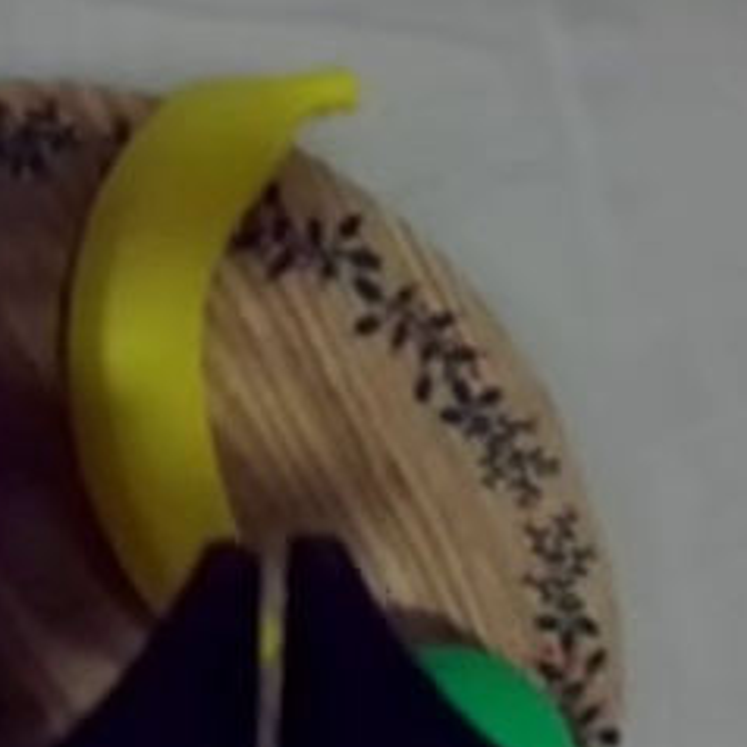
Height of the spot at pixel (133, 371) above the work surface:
3.2 cm.
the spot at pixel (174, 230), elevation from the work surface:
3.4 cm.
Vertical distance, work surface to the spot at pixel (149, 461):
3.0 cm.
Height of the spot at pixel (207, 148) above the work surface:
3.2 cm.
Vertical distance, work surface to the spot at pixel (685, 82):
0.0 cm.
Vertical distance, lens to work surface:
28.8 cm.
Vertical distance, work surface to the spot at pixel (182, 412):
3.1 cm.
